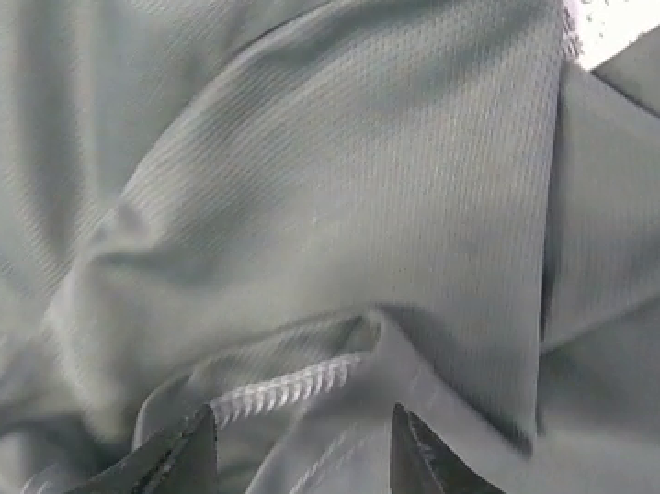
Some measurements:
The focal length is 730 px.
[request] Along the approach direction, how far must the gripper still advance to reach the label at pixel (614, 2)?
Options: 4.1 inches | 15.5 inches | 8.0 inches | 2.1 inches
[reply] 2.1 inches
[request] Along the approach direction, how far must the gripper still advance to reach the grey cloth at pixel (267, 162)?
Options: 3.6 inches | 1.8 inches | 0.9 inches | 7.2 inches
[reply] 1.8 inches
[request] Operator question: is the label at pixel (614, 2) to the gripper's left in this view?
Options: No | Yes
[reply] No
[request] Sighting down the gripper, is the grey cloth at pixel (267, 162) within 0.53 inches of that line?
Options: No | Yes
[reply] No
